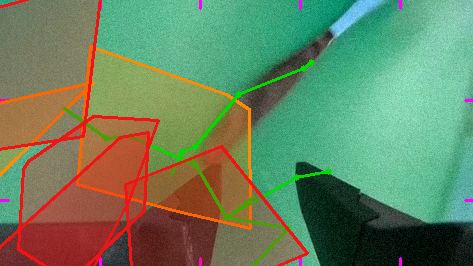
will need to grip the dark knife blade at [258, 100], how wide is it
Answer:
20 mm
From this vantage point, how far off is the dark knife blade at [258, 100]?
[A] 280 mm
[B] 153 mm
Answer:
B
